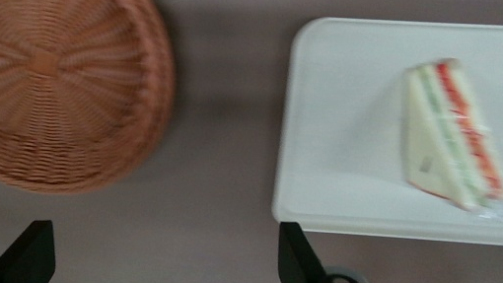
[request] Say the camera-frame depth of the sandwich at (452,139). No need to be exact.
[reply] 36cm
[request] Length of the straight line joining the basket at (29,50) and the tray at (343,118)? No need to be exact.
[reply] 36cm
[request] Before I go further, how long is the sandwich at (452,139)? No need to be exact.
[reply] 15cm
